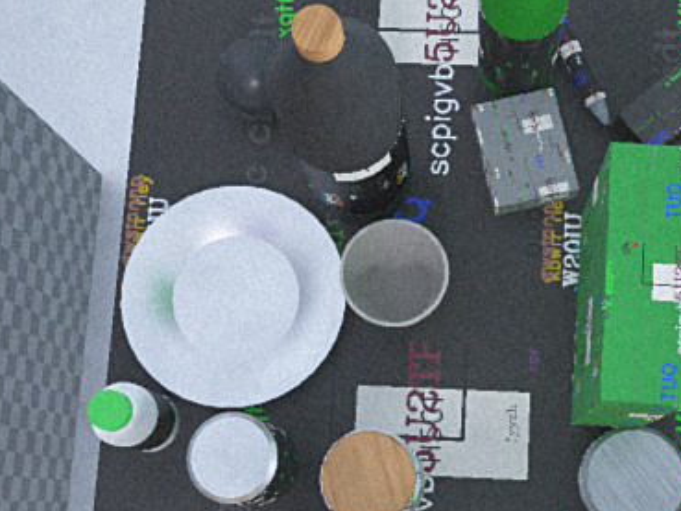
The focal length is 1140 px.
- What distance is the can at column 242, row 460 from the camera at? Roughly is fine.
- 831 millimetres.
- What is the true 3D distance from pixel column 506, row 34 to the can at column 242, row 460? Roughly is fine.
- 376 millimetres.
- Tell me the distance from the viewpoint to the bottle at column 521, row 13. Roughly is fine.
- 843 millimetres.
